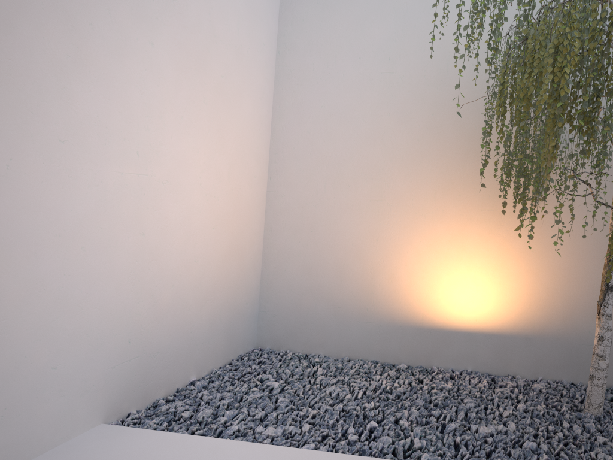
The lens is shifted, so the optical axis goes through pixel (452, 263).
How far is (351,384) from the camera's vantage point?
309 centimetres

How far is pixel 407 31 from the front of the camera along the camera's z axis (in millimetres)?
3445

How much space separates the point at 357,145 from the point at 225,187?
93 cm

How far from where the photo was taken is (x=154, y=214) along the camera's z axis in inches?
96.9

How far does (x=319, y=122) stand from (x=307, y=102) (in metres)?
0.16

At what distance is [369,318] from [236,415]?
1.26 meters

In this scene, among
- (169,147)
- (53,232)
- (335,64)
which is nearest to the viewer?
(53,232)

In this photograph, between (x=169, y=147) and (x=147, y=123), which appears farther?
(x=169, y=147)

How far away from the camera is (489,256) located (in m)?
3.52

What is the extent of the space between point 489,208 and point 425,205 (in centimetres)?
45

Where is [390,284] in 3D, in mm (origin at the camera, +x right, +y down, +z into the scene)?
(-409, 148, 3601)

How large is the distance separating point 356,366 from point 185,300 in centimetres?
118

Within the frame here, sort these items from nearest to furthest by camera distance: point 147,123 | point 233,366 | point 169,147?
point 147,123 → point 169,147 → point 233,366

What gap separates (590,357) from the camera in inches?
138

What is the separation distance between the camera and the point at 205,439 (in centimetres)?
219

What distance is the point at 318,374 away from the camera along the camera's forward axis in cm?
325

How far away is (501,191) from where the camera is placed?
10.7 feet

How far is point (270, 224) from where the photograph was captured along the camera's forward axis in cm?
364

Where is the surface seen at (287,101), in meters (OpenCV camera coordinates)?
(-1.16, -1.15, 3.56)

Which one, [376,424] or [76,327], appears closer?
[76,327]

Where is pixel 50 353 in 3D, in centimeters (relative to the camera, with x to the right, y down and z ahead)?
(-154, 35, 195)

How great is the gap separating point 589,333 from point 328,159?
223cm

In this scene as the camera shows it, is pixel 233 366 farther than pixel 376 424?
Yes
